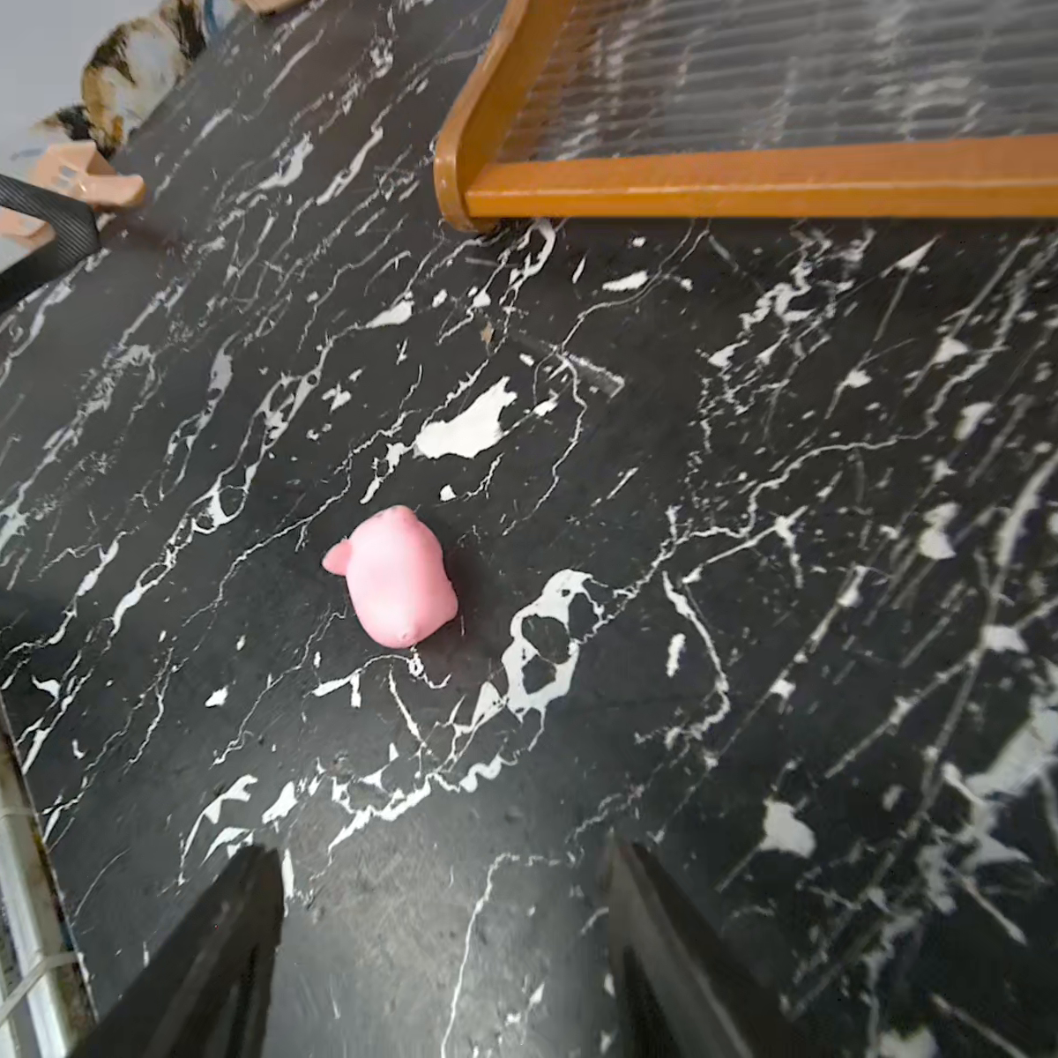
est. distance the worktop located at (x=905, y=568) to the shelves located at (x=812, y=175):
11 centimetres
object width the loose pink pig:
3 centimetres
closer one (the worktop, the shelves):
the worktop
